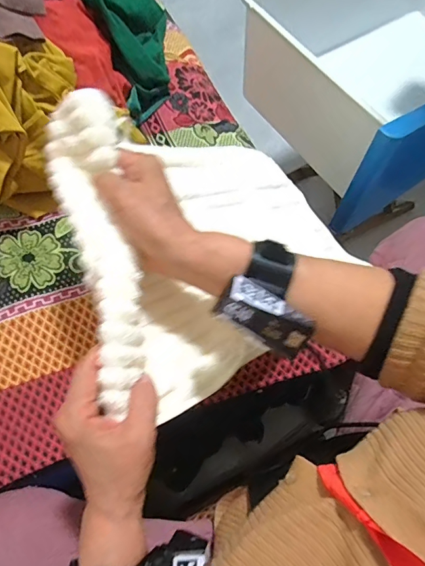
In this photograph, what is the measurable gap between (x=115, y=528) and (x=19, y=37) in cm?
49.8

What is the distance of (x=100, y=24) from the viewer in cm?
58.0

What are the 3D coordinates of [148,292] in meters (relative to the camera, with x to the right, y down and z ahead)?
(-0.060, 0.010, 0.382)

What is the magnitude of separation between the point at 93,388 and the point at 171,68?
0.595 meters

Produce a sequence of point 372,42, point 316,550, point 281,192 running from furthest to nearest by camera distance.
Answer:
point 372,42
point 281,192
point 316,550

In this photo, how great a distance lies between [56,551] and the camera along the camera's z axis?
0.374 meters

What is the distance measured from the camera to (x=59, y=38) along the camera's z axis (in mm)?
533

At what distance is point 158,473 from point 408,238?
21.21 inches

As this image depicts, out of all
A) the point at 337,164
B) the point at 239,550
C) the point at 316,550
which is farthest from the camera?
the point at 337,164

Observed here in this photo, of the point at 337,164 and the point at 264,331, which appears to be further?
the point at 337,164

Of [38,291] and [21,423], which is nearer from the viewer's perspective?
[21,423]

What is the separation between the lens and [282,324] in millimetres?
278

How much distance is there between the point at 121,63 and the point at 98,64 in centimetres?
5.7

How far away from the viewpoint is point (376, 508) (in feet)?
0.745

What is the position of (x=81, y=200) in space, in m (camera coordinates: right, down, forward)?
(-0.109, -0.067, 0.347)

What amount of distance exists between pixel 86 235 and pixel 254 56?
0.583 m

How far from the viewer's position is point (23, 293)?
1.642 ft

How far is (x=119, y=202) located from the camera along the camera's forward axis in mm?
322

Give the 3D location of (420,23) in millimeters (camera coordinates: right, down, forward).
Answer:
(476, -590, 1020)

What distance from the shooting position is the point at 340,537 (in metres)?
0.235

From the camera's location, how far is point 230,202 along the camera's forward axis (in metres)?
0.529

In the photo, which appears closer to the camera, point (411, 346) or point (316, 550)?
point (316, 550)

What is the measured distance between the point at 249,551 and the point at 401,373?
0.540 ft
